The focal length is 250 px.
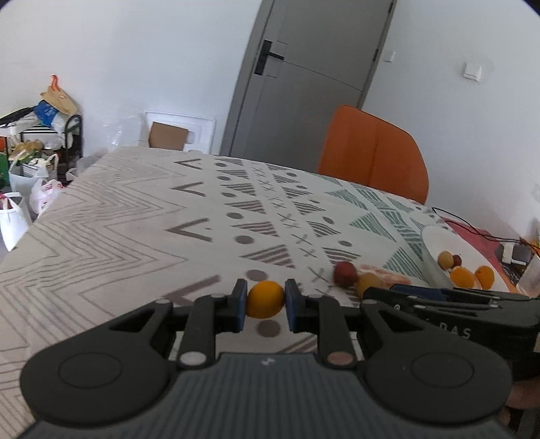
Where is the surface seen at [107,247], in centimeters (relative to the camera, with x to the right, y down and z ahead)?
(-13.3, 1.8, 17.8)

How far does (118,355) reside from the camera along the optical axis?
5.4cm

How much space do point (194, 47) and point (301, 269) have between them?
1.496 m

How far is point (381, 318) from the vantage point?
7.9cm

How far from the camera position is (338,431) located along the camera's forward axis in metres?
0.035

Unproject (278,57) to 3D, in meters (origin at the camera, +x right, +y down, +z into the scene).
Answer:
(0.063, -1.021, 1.278)

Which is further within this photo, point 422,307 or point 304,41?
point 304,41

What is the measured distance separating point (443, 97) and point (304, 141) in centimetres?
97.3

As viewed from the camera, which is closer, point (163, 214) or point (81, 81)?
point (163, 214)

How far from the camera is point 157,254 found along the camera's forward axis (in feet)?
0.628

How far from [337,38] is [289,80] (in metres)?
0.459

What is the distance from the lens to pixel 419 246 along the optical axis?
13.69 inches

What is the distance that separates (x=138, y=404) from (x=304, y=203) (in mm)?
319

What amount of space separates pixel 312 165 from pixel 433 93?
0.994 m

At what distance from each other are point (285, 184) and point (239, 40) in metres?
1.313

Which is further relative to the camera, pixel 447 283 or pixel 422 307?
pixel 447 283

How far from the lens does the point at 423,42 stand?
940 millimetres

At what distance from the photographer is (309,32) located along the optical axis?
1204mm

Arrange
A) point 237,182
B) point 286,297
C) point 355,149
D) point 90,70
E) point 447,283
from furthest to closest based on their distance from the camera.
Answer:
1. point 90,70
2. point 355,149
3. point 237,182
4. point 447,283
5. point 286,297

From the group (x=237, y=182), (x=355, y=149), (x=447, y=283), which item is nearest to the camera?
(x=447, y=283)

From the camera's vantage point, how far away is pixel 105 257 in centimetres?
16.9

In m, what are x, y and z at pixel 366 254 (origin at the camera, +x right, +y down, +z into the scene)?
(0.116, 0.034, 0.278)

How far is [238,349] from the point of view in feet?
0.483
